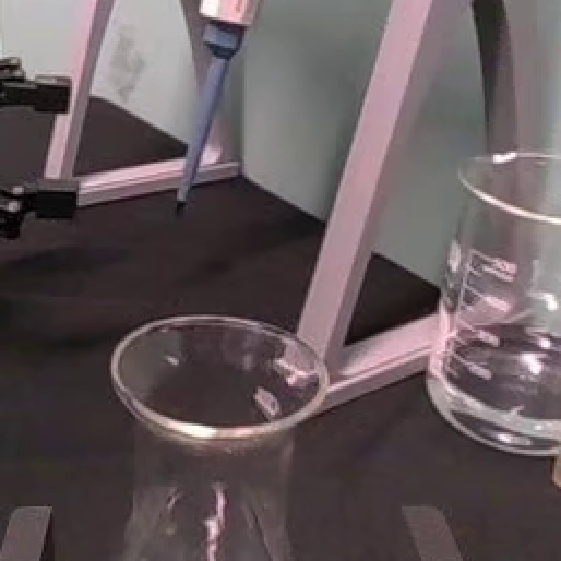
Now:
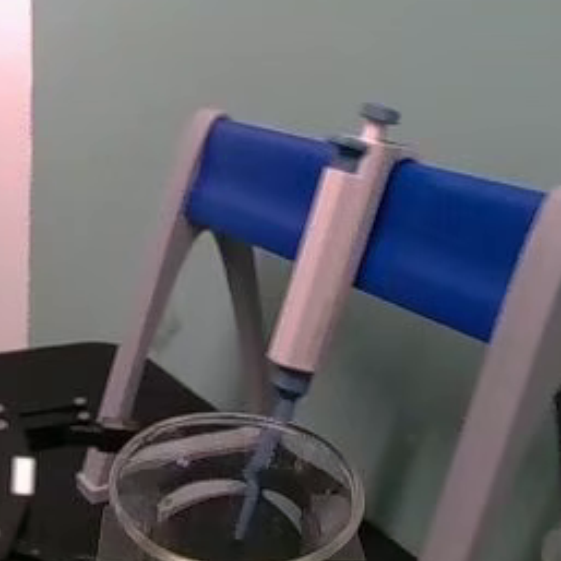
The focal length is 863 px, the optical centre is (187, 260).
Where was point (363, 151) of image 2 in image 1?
out of view
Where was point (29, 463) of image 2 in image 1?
out of view
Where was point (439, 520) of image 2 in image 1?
[357, 139]
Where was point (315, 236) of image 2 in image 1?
out of view
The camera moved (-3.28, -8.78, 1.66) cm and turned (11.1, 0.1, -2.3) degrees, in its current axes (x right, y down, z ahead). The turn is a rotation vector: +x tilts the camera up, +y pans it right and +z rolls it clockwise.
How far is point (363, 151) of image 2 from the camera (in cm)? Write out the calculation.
Same point in image 1: out of view, so can't triangulate
Depth ≈ 41.3 cm
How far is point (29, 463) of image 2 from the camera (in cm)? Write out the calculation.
Same point in image 1: out of view, so can't triangulate
Depth ≈ 38.2 cm
